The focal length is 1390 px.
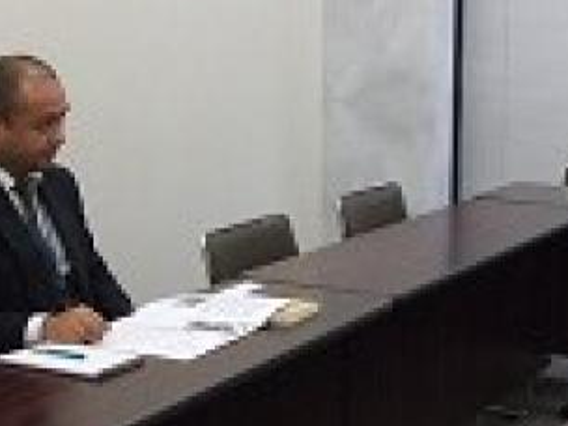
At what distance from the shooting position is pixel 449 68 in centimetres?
624

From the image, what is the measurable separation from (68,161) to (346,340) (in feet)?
6.66

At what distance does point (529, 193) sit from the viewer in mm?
4970

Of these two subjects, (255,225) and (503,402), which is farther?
(503,402)

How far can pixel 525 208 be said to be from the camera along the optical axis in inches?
183

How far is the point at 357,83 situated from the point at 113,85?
1293 millimetres

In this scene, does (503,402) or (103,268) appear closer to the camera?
(103,268)

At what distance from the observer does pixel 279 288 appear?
11.1 feet

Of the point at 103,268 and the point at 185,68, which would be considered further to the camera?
the point at 185,68

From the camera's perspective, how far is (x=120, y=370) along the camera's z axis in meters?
2.68

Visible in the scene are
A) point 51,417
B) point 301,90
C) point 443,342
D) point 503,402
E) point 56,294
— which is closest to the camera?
point 51,417

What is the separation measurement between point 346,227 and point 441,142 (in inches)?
76.0

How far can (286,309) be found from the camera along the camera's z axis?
3085mm

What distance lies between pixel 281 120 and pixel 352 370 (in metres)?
2.67

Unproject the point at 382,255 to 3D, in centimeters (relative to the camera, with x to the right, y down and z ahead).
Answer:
(27, 12, 384)

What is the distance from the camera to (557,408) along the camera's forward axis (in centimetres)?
493

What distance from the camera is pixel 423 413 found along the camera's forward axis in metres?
3.85

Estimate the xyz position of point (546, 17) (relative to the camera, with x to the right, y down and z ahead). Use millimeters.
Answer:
(1166, -870, 6107)

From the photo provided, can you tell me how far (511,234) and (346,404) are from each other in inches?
41.4

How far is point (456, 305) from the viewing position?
396 cm

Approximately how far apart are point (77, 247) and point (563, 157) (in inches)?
127

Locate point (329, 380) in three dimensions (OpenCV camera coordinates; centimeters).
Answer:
(11, 39, 327)

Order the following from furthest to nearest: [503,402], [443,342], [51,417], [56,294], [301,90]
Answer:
[301,90], [503,402], [443,342], [56,294], [51,417]
